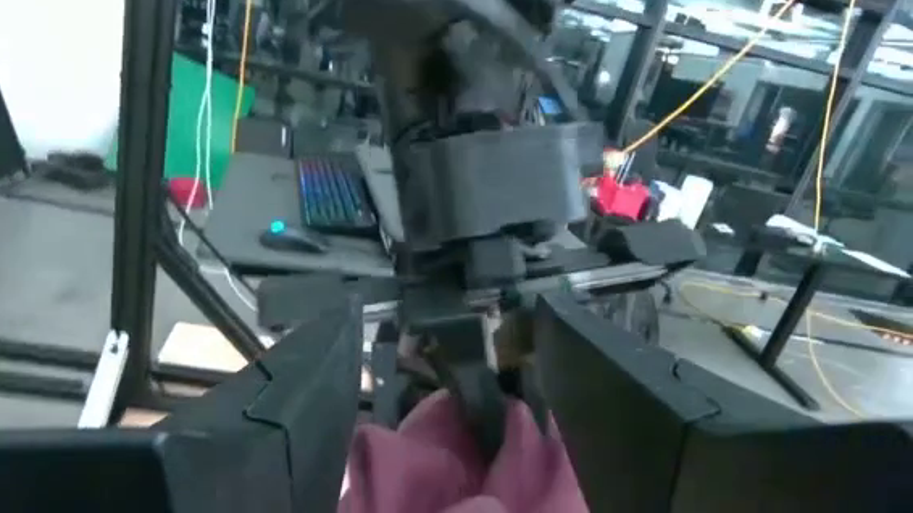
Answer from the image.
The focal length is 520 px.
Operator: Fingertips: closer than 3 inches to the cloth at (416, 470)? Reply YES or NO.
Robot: NO
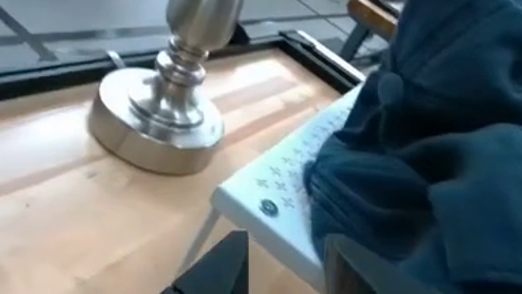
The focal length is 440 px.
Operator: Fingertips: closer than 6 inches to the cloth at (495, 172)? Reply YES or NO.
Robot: YES
